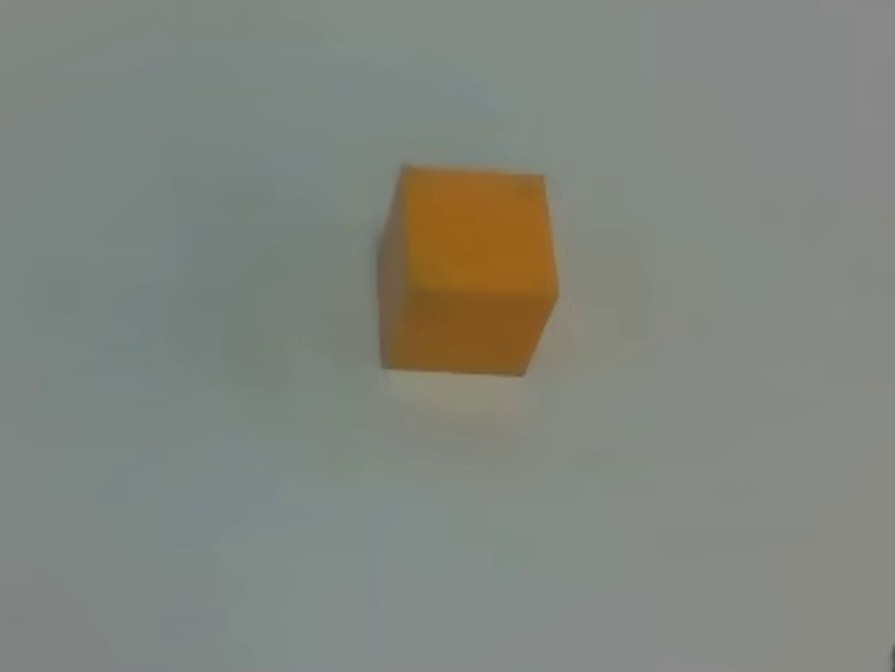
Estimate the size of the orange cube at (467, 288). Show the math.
Real size ≈ 5.3 cm
Opposite edges: (462, 371), (475, 174)
Size in the image = √((475 − 462)² + (371 − 174)²) = 197 px
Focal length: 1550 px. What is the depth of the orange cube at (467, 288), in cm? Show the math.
Distance from the camera = focal length × real size ÷ size in the image = 1550 × 5.3 ÷ 197 = 41.7 cm
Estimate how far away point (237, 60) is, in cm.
47.8
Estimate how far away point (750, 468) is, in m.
0.415
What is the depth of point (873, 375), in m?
0.438
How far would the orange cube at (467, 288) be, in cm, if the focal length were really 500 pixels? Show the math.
Distance from the camera = focal length × real size ÷ size in the image = 500 × 5.3 ÷ 197 = 13.5 cm
